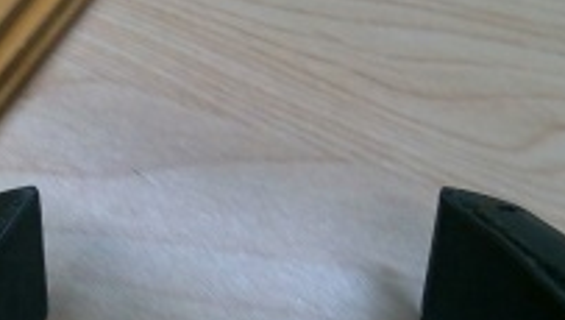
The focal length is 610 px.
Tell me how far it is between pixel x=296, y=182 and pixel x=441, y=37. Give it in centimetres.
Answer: 5 centimetres.
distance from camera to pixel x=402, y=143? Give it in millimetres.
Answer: 130 millimetres.
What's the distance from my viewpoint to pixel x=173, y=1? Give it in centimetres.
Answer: 14 centimetres.
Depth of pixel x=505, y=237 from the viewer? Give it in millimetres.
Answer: 80 millimetres.
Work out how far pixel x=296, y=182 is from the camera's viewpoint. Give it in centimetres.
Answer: 12 centimetres.
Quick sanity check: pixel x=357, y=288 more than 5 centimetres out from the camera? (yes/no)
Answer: Yes.
